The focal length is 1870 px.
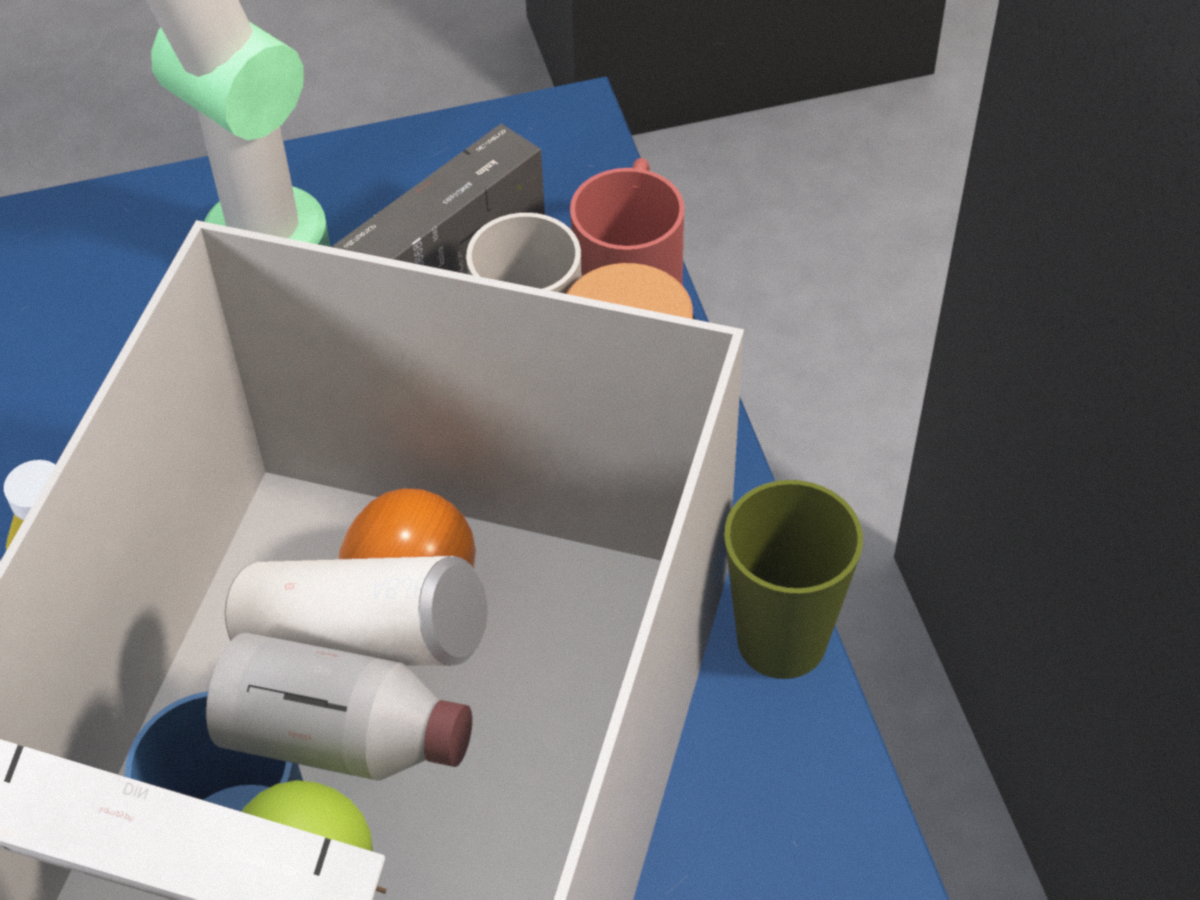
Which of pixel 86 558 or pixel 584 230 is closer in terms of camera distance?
pixel 86 558

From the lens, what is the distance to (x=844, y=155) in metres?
2.454

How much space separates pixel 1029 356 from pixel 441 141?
1.754 ft

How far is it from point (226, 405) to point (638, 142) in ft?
4.815

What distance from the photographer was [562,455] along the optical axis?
1.067 meters

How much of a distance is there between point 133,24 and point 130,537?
71.54 inches

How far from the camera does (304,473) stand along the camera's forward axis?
3.799ft

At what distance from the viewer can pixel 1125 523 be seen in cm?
144.5

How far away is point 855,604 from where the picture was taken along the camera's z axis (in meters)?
2.029

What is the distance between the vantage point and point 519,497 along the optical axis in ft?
3.650

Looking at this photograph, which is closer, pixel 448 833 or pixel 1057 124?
pixel 448 833

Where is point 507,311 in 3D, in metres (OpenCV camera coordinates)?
(-0.048, -0.073, 0.981)

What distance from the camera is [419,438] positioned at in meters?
1.094

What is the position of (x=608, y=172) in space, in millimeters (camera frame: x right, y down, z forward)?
(5, -179, 1204)

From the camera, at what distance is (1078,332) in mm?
1451

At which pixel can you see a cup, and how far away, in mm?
(789, 555), 1070 mm

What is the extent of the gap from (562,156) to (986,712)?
82.3cm
